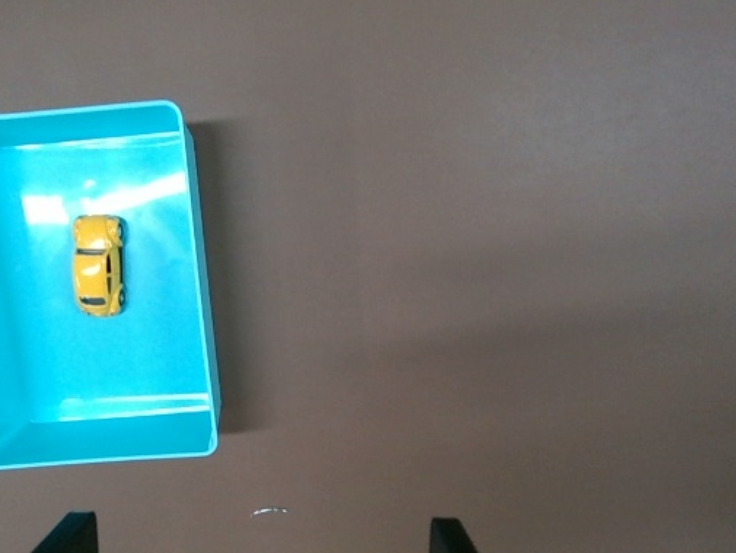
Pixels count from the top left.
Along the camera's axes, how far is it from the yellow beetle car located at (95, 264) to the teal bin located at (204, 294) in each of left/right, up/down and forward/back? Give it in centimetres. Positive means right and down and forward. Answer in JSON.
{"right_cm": 11.3, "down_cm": 3.1, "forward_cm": -1.8}
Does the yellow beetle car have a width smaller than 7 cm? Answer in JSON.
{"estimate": true}
